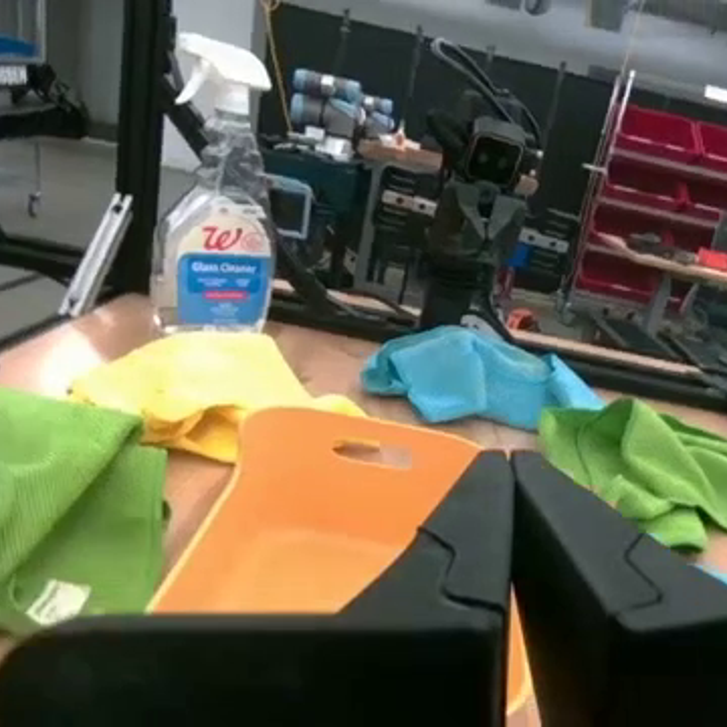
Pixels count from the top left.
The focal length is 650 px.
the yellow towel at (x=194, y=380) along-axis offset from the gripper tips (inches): 13
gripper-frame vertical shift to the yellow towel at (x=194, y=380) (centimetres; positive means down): 11
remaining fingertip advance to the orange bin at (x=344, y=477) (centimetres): 23
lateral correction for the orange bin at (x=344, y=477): left
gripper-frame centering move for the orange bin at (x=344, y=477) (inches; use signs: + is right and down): -3, 5
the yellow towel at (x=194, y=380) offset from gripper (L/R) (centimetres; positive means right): -19
